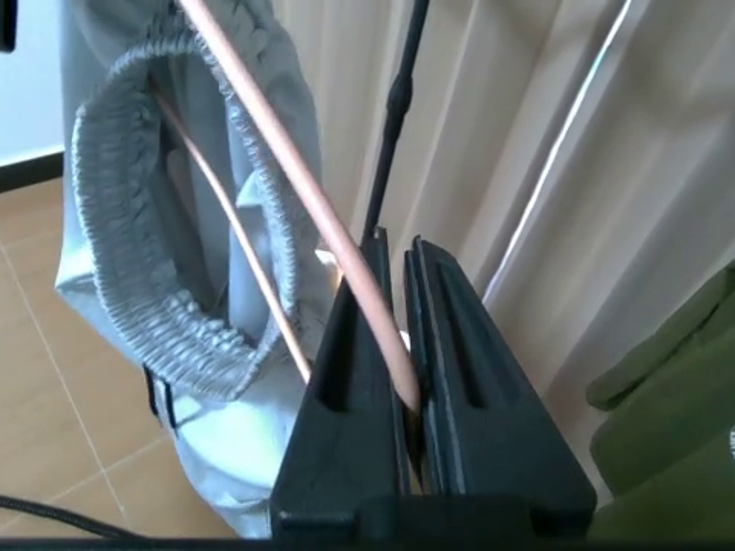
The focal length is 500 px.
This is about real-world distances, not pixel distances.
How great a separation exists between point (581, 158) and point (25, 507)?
1256mm

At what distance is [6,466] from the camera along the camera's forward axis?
1.08 meters

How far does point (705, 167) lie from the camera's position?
26.10 inches

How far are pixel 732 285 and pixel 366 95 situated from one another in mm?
751

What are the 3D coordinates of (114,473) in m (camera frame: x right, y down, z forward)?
(-0.561, 0.439, 1.091)

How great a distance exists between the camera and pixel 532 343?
3.495ft

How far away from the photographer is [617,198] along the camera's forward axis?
2.554ft

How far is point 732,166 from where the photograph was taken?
63.8 cm

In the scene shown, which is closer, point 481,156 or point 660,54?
point 660,54

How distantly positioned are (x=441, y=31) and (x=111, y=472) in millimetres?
1128

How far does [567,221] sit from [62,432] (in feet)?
3.87

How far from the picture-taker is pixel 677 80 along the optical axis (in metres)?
0.64

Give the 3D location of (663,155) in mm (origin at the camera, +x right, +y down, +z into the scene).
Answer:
(419, -170, 704)

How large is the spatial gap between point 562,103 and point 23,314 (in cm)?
142.2

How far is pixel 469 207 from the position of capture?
987 mm

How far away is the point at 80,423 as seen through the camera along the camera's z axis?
1.16 meters

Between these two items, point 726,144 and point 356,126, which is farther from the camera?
point 356,126

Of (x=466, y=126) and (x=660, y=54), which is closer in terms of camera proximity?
(x=660, y=54)

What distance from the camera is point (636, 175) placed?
2.423 ft

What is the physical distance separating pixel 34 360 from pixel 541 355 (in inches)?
48.78

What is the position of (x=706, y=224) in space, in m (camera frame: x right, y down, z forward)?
(0.475, -0.072, 0.697)
